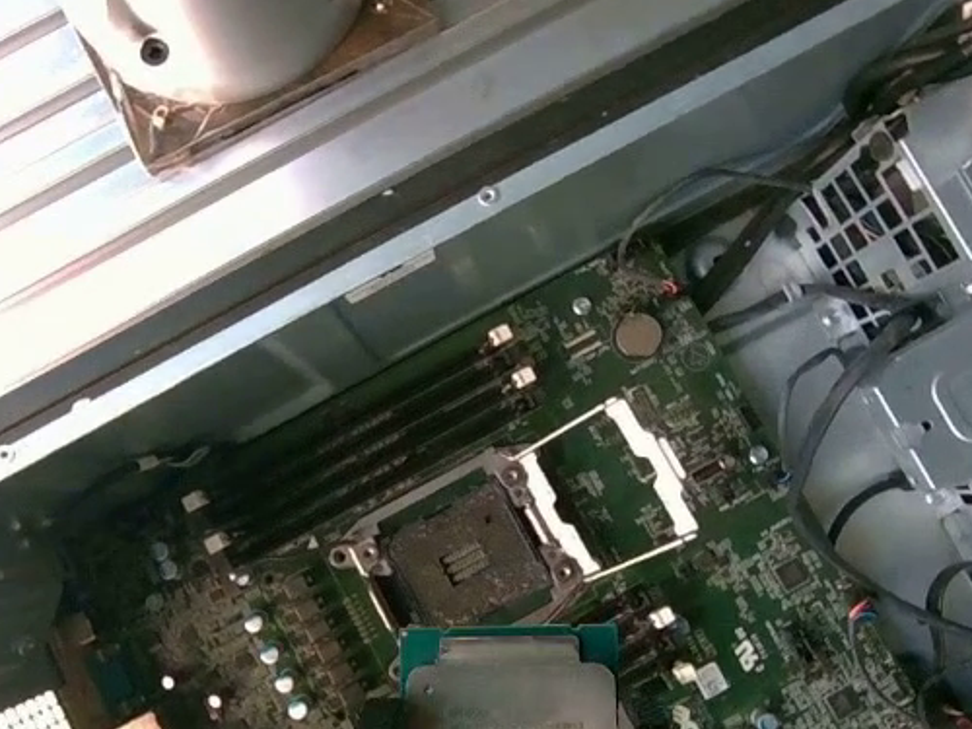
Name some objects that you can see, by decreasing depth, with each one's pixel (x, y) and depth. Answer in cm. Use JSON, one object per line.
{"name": "black cable", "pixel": [774, 302], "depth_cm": 35.5}
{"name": "black RAM slot", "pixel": [282, 498], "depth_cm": 33.9}
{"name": "black cable", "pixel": [897, 479], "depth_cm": 33.8}

